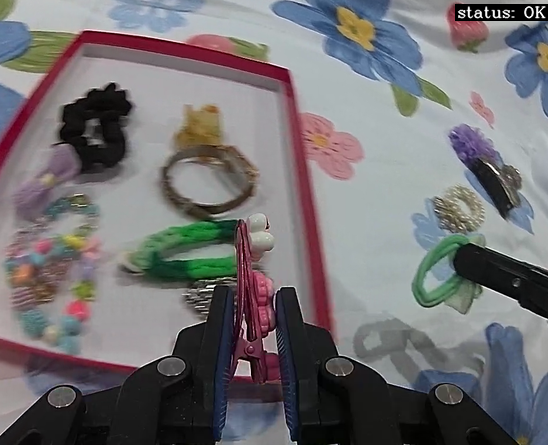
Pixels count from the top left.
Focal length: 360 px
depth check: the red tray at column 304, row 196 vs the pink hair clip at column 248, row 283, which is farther the red tray
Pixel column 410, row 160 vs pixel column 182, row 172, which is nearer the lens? pixel column 182, row 172
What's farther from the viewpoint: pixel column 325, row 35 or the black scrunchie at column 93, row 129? pixel column 325, row 35
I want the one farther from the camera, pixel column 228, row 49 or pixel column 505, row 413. pixel column 228, row 49
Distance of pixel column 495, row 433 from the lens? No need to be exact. 6 centimeters
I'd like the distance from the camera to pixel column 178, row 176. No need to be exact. 25 centimeters
